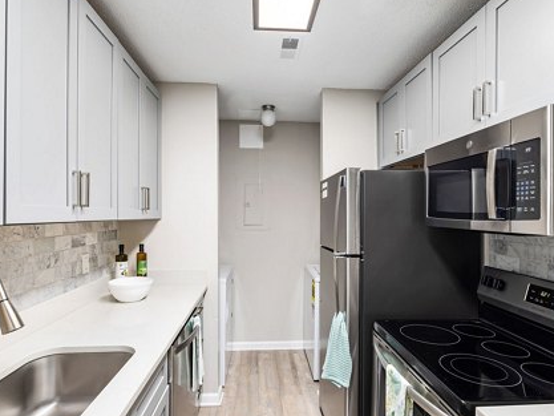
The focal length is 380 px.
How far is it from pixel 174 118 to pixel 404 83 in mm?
1630

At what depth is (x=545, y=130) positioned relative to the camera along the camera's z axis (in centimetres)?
112

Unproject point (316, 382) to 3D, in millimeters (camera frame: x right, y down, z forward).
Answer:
(338, 1473, 3126)

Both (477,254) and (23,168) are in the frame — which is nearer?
(23,168)

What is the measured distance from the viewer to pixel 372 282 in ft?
6.22

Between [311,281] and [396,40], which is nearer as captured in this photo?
[396,40]

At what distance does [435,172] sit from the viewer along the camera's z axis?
1.73 metres

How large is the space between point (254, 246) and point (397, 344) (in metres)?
2.51

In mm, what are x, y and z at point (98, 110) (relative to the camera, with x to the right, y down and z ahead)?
(-808, -437, 1759)

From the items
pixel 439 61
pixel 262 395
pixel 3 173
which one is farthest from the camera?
pixel 262 395

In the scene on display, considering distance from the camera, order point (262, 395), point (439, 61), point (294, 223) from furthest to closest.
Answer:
point (294, 223) → point (262, 395) → point (439, 61)

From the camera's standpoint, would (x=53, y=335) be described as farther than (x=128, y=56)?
No

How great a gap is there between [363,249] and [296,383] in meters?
1.79

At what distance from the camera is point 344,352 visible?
6.36ft

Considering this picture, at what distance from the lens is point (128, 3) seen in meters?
1.83

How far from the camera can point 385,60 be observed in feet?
7.92

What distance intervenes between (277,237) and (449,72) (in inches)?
95.9

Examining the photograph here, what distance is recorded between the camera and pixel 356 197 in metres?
1.95

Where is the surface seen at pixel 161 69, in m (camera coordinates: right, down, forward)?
(-0.77, -0.92, 2.61)

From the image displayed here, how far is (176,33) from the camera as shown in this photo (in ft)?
6.92

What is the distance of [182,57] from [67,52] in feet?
3.35

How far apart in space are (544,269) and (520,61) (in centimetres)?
86

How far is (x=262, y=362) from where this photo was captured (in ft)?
11.8
